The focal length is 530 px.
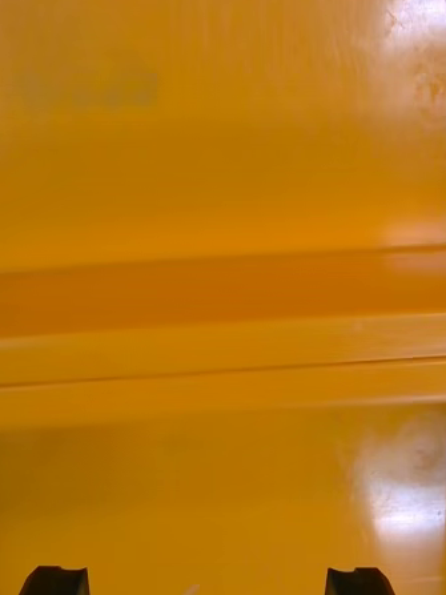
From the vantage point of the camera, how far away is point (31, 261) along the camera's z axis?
0.689ft

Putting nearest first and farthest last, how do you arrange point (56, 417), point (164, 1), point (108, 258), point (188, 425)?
point (56, 417), point (164, 1), point (108, 258), point (188, 425)

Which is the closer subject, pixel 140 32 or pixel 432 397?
pixel 432 397

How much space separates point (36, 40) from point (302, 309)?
133mm

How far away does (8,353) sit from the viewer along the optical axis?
153 mm

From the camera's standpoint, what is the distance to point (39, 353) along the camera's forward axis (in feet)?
0.504

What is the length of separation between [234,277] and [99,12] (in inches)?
4.08

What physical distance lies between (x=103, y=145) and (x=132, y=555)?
0.636 feet

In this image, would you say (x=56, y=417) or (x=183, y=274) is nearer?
(x=56, y=417)

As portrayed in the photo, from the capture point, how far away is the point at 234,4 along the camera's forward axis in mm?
188

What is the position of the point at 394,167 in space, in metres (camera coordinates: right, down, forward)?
(0.066, -0.050, 0.208)

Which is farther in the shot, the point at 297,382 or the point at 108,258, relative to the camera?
the point at 108,258

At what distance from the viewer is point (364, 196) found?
0.210m

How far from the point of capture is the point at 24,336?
155 millimetres

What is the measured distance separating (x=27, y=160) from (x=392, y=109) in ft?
0.454

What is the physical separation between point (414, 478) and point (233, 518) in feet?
0.295

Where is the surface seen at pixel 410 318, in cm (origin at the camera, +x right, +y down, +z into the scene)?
(5.6, 0.7, 15.7)

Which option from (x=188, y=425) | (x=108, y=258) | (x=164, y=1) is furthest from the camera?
(x=188, y=425)

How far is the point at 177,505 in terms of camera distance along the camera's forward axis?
0.247 metres

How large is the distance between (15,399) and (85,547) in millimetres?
133

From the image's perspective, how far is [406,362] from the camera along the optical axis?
161 mm

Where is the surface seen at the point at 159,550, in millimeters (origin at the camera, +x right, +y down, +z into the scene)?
(-32, 126, 254)

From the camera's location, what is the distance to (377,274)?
7.56 inches
